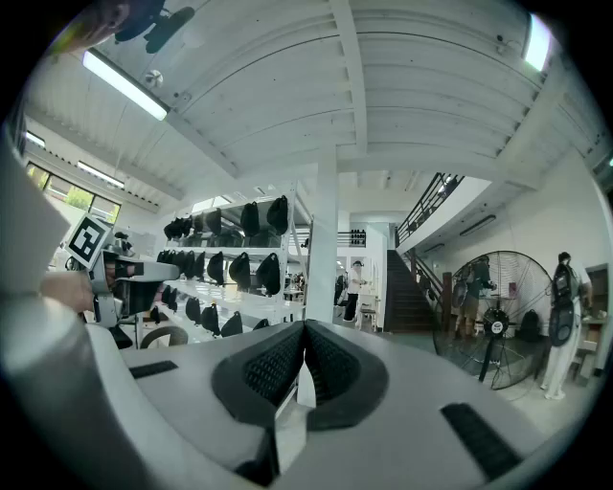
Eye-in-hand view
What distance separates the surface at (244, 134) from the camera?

4.3 feet.

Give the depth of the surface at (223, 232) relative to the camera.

4.2 feet.

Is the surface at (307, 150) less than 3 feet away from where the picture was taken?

No.

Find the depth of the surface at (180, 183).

6.9 feet.

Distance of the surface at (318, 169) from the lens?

4.7 feet.

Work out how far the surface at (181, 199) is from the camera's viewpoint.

8.0 feet.

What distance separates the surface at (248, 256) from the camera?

3.2 feet.

